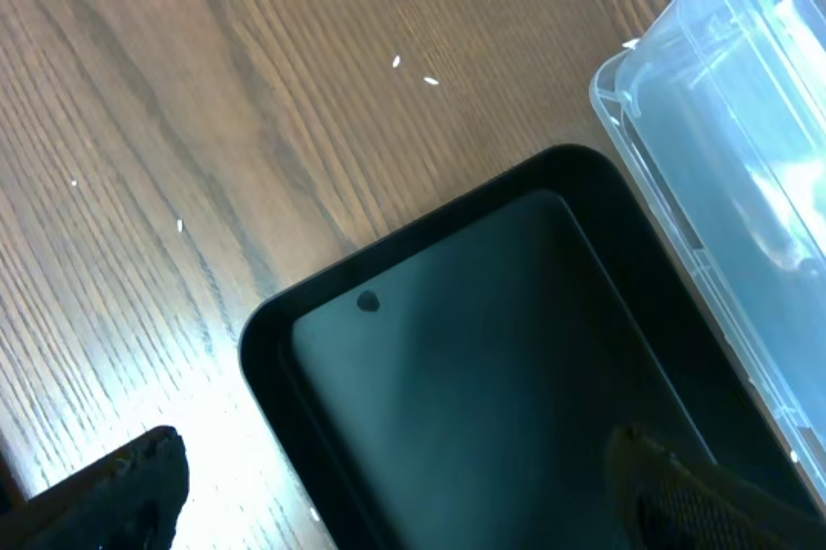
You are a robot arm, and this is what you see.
Q1. how much do we shift the wrist sideways to center the fingers on the black tray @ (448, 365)
Reply in plain English.
A1. Roughly 28 mm to the right.

Q2. Along the gripper's forward direction, how far do the fingertips have left to the black tray? Reply in plain English.
A2. 136 mm forward.

